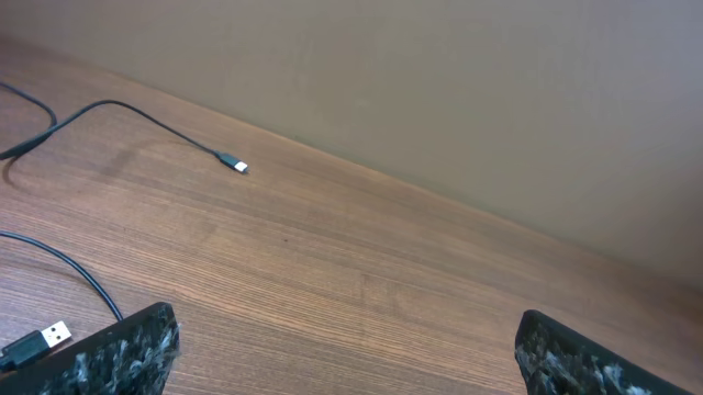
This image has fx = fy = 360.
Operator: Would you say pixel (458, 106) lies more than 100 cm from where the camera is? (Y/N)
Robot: N
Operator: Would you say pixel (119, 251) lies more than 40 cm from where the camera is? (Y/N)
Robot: N
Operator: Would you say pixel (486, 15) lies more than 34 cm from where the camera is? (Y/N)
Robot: Y
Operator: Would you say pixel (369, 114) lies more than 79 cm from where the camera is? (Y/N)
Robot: N
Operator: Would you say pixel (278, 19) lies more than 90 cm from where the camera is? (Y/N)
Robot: N
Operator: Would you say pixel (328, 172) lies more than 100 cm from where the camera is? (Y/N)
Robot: N
